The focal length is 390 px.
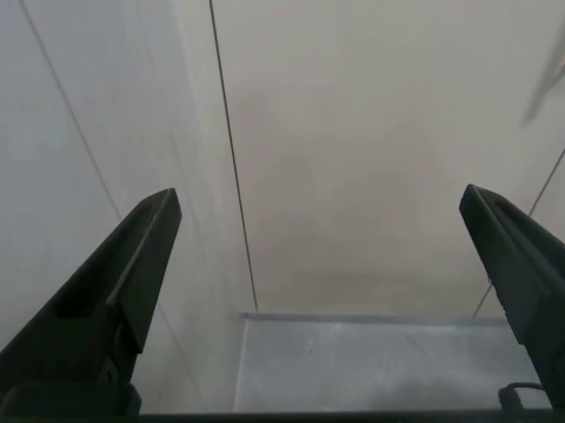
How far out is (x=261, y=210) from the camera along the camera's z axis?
0.51 metres

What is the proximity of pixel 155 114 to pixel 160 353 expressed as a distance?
202 mm

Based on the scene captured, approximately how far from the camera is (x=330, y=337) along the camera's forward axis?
2.544ft

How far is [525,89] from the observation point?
15.31 inches

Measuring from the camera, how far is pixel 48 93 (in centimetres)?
18.5

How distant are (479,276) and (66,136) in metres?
0.61

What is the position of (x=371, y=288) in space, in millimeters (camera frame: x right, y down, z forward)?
(147, 127, 627)

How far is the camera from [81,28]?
21.0 cm

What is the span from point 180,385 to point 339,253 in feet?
0.93

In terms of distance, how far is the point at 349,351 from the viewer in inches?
29.82

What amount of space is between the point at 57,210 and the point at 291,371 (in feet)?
2.07

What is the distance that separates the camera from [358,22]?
1.136 feet

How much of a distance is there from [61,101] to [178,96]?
16.5 cm

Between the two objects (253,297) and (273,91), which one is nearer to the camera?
(273,91)

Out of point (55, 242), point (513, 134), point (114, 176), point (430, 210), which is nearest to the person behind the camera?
point (55, 242)

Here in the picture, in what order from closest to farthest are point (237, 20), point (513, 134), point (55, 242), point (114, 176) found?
point (55, 242) < point (114, 176) < point (237, 20) < point (513, 134)

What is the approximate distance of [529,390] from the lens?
70.1 centimetres

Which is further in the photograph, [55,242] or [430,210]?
[430,210]

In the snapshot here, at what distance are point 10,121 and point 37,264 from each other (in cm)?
6.4

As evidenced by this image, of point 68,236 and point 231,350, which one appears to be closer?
point 68,236

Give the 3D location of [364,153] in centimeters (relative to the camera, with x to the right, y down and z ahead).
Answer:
(9.5, -6.8, 44.4)

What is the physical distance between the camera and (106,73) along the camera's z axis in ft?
0.77

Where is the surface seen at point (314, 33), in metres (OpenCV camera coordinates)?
(0.030, -0.164, 0.353)
